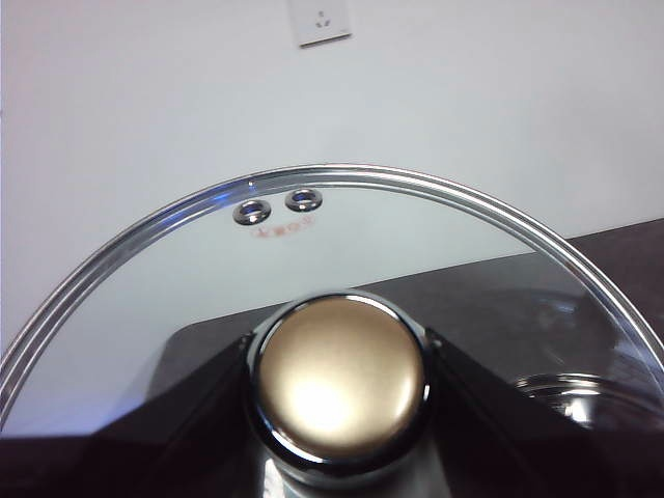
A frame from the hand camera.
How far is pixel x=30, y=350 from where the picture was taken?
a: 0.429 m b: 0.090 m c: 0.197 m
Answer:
c: 0.197 m
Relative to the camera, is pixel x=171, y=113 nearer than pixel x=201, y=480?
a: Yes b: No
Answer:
b: No
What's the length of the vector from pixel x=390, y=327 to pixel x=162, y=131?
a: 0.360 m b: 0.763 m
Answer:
b: 0.763 m
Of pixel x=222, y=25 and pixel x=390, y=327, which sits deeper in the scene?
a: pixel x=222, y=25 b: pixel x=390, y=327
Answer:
a: pixel x=222, y=25
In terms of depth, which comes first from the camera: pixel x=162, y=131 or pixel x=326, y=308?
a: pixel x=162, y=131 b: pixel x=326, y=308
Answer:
b: pixel x=326, y=308
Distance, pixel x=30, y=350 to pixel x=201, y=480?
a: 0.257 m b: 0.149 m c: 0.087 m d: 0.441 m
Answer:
b: 0.149 m
